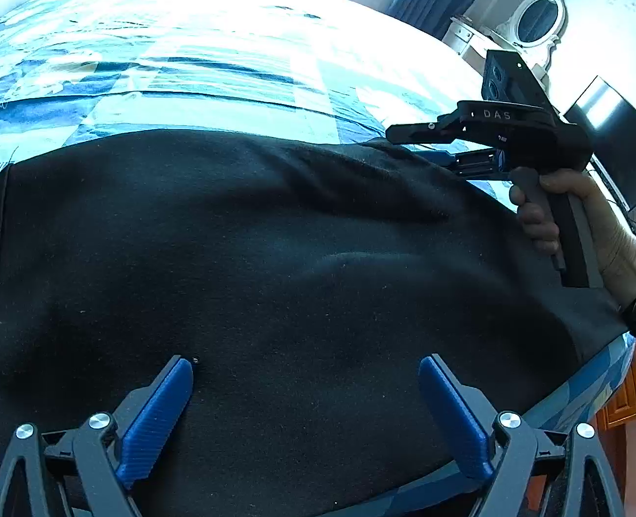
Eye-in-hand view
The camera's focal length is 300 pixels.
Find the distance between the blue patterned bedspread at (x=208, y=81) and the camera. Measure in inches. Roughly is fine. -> ~10 in
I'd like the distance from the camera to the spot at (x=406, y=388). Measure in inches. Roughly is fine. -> ~5 in
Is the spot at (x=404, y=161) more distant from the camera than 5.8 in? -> yes
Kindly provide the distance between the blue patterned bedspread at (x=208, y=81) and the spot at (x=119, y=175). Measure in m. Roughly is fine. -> ~0.18 m
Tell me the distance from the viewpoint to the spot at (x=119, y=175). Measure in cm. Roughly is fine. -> ~13 cm
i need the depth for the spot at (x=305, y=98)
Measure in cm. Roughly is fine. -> ~28 cm
